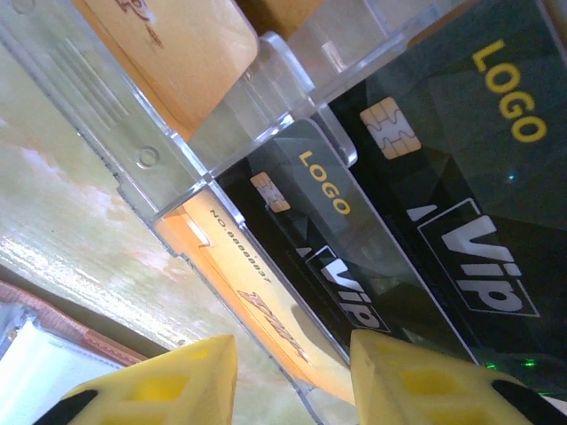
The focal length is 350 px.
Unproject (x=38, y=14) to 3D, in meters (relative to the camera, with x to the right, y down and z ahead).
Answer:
(-0.082, -0.066, 0.114)

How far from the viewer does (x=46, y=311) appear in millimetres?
127

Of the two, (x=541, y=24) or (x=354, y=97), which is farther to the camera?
(x=354, y=97)

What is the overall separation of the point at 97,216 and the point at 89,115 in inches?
1.43

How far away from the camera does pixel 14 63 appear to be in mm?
115

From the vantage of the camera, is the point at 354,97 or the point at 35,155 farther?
the point at 35,155

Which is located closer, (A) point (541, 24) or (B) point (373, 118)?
(A) point (541, 24)

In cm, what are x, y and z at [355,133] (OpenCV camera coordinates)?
(1.3, -1.5, 6.7)

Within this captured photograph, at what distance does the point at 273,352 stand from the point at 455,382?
0.086 m

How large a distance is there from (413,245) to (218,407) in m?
0.054

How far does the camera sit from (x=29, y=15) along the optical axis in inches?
4.47

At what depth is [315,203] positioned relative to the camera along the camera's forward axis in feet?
0.255

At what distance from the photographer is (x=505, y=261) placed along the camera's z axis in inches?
2.52

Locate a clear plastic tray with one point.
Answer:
(134, 134)

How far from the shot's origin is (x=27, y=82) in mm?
117

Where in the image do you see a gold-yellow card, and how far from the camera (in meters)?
[258, 301], 0.113 meters

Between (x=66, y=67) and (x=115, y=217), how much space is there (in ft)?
0.177

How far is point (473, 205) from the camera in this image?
0.061 metres

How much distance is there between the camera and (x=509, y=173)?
54mm
